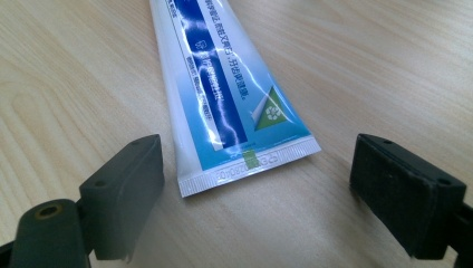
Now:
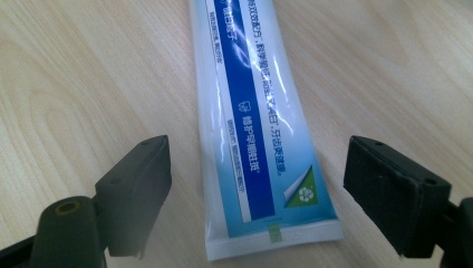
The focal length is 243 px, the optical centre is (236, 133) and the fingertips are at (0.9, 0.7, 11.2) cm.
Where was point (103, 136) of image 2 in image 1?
[70, 109]
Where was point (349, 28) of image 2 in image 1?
[288, 5]
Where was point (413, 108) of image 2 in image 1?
[358, 50]
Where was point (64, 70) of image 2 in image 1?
[34, 63]
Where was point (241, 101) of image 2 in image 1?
[197, 41]
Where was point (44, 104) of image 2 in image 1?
[11, 91]
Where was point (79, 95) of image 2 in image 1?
[48, 80]
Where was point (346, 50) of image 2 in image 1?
[289, 19]
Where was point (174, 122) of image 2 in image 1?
[141, 87]
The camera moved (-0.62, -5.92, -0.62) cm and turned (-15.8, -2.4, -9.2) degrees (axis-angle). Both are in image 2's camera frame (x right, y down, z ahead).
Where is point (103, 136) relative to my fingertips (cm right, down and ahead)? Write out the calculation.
In image 1: (70, 109)
Lens distortion: small
With the camera's turn undone = (70, 109) rotated by (15.8, 2.4, 9.2) degrees = (83, 12)
Disparity in y = 12 − 136 = -124 px
Pixels from centre = 12 − 133 = -121 px
Depth = (focal length × move down − pixels from centre × move ahead) / disparity = (243 × (-5.92) − (-121) × (-0.62)) / (-124) = (-1438.56 − 75.02) / (-124) = -1513.58 / (-124) = 12.2 cm
Right of the camera = (x − centre x) × depth / focal length = (103 − 236) × 12.2 / 243 = -6.7 cm
Down from the camera = (y − centre y) × depth / focal length = (136 − 133) × 12.2 / 243 = 0.2 cm
Offset = (right, down, depth) − fingertips = (-6.7, 0.2, 12.2) − (0.9, 0.7, 11.2) = (-7.6, -0.5, 1.0) cm
Is that point where the fingertips would close? no
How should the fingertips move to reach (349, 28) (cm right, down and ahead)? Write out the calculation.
In image 1: (288, 5)
Lens distortion: small
With the camera's turn undone = (288, 5) rotated by (15.8, 2.4, 9.2) degrees = (342, -86)
Disparity in y = -86 − 28 = -114 px
Pixels from centre = -86 − 133 = -219 px
Depth = (focal length × move down − pixels from centre × move ahead) / disparity = (243 × (-5.92) − (-219) × (-0.62)) / (-114) = (-1438.56 − 135.78) / (-114) = -1574.34 / (-114) = 13.8 cm
Right of the camera ≈ 6.6 cm
Down from the camera ≈ -6.1 cm
Offset = (right, down, depth) − fingertips = (6.6, -6.1, 13.8) − (0.9, 0.7, 11.2) = (5.7, -6.8, 2.6) cm
Is that point where the fingertips would close? no
